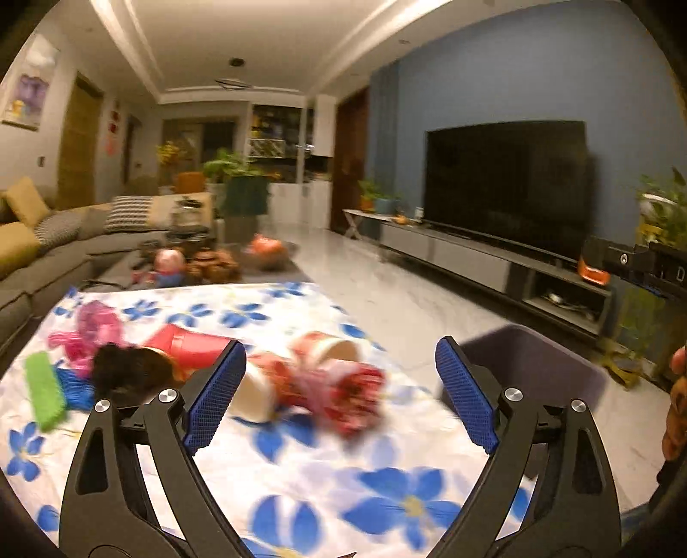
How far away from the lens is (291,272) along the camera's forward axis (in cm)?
74.2

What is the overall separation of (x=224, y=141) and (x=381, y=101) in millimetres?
3059

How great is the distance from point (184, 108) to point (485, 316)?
18.101ft

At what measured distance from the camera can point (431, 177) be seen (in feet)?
6.609

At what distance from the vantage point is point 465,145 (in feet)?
5.349

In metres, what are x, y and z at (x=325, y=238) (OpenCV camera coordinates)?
(-0.223, -0.494, 3.613)

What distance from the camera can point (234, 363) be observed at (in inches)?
3.73

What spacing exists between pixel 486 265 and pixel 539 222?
441 millimetres

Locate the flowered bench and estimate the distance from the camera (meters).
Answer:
(301, 463), 0.187 meters

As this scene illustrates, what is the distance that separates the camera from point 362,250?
2.883 metres

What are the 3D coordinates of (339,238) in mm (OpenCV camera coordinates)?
(-32, -482, 3568)

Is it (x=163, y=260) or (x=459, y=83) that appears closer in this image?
(x=163, y=260)

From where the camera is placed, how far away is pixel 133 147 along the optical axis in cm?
331.1

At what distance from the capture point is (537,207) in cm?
120.5

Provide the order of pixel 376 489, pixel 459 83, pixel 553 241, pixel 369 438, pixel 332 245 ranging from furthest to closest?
pixel 332 245
pixel 459 83
pixel 553 241
pixel 369 438
pixel 376 489

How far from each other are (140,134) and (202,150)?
55.14 inches

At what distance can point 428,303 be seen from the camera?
1.547 meters

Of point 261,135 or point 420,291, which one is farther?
point 261,135
